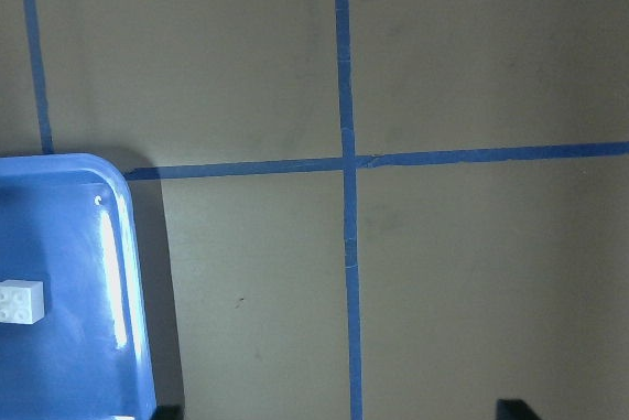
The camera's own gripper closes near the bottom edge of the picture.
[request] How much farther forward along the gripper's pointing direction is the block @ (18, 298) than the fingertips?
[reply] 0.263 m from the fingertips.
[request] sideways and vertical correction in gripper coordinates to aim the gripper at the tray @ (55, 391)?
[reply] To center the tray @ (55, 391) on the tool axis, the gripper moves 0.234 m to the left and 0.123 m down.
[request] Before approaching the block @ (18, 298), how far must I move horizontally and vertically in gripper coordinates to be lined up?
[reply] Go 0.246 m to the left and 0.029 m down.
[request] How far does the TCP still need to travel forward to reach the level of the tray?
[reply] That'd be 0.292 m.
